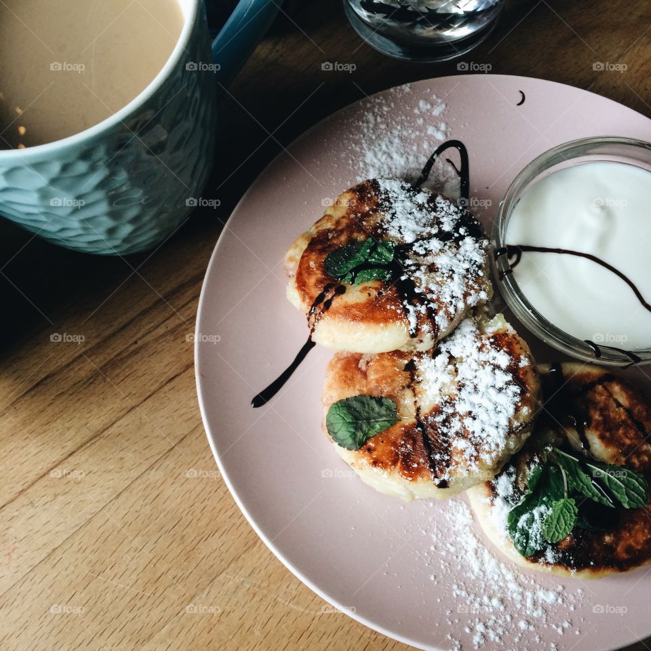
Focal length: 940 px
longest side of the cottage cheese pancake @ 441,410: 7.2cm.
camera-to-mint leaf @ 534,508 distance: 31.8cm.
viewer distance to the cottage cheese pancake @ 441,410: 31.6cm.
